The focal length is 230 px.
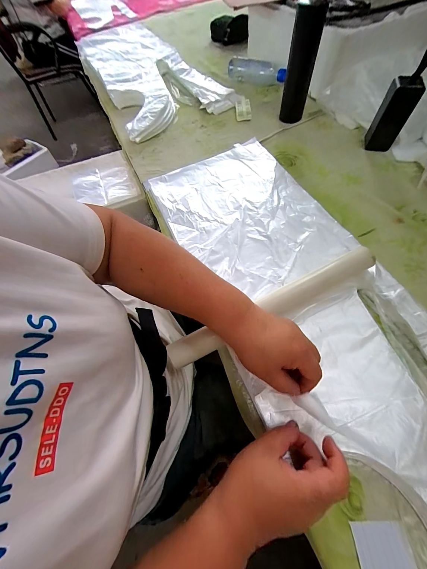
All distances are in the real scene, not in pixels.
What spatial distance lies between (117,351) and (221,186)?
0.448 meters

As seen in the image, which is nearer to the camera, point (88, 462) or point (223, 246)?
point (88, 462)

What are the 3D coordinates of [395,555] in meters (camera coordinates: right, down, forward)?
(0.197, 0.294, 0.244)

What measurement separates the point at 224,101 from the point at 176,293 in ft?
2.370

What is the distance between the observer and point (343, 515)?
26.4 cm

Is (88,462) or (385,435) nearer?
(88,462)

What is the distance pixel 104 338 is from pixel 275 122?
742 mm

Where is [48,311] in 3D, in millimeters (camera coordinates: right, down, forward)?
(-134, 22, 183)

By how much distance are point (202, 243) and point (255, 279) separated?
13.1cm

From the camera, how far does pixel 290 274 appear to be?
0.407 meters

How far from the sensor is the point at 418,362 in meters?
0.331

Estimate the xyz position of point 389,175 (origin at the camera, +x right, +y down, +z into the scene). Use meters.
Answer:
(0.401, -0.248, 0.512)

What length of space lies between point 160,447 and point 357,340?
323 mm

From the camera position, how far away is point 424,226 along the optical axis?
44.5 centimetres

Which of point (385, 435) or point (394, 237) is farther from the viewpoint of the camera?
point (394, 237)

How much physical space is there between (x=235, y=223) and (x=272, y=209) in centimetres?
8.6

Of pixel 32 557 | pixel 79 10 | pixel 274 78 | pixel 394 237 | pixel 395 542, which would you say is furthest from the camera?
pixel 79 10

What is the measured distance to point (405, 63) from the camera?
1.983 feet

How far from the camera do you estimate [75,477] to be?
16.8cm

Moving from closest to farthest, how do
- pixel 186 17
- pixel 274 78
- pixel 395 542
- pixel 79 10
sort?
pixel 395 542 < pixel 274 78 < pixel 186 17 < pixel 79 10

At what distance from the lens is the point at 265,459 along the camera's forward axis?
0.778ft

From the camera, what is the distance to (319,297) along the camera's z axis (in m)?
0.369

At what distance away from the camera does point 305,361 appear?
26.2cm
